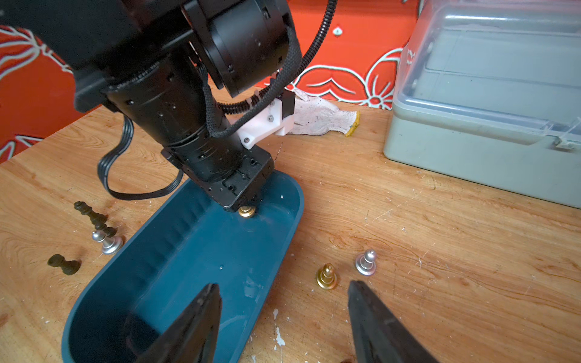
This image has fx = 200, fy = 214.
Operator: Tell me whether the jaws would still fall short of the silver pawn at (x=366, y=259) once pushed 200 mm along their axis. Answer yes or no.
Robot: No.
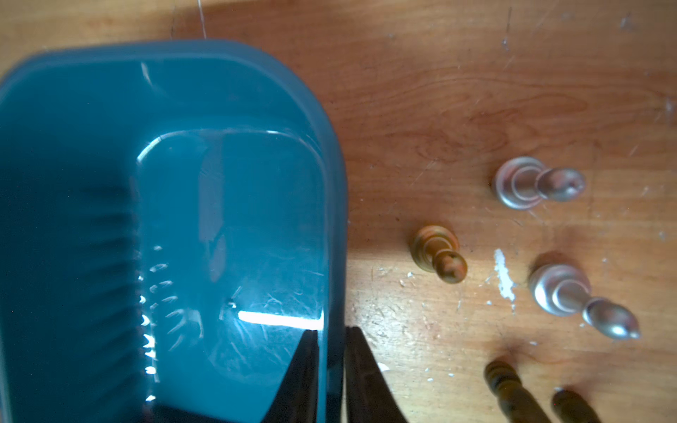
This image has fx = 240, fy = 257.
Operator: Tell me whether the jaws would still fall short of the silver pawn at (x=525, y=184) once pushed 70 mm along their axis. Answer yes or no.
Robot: No.
